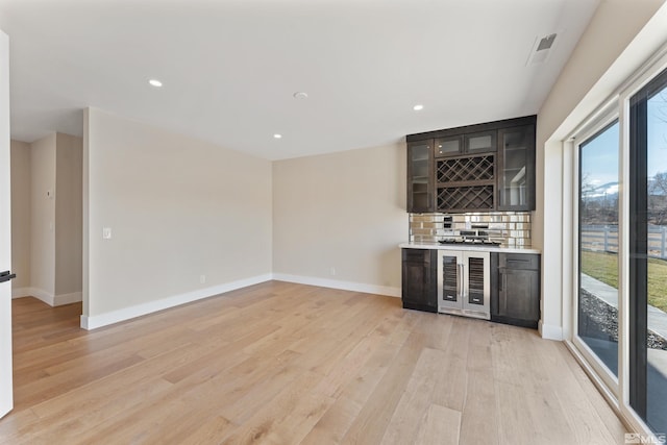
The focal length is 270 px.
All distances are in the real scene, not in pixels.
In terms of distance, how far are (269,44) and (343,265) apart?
3.74 metres

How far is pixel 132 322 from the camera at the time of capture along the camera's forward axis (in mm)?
3303

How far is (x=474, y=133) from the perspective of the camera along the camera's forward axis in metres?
3.64

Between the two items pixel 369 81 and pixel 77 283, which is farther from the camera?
pixel 77 283

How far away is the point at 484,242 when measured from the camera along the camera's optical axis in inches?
152

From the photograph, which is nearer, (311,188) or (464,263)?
(464,263)

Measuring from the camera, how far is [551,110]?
266cm

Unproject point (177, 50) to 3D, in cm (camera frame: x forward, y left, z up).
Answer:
(202, 119, 131)

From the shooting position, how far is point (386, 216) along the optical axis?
4578 millimetres

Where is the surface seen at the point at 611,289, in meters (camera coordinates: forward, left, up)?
(2.07, -2.16, -0.52)

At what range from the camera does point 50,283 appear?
160 inches

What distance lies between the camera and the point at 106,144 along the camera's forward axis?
327 centimetres

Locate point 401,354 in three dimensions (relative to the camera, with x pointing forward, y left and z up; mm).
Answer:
(2541, -653, -1266)

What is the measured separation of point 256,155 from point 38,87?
120 inches

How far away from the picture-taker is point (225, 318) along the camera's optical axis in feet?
11.4

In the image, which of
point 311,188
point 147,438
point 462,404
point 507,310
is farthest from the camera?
point 311,188

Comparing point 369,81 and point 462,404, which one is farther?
point 369,81

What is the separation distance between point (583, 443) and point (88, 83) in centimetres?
467

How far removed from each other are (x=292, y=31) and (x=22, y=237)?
5.74m

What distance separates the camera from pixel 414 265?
3.85m

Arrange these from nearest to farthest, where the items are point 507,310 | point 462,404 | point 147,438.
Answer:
point 147,438
point 462,404
point 507,310

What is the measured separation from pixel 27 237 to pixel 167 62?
4.69 metres

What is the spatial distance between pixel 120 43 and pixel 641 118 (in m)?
3.49
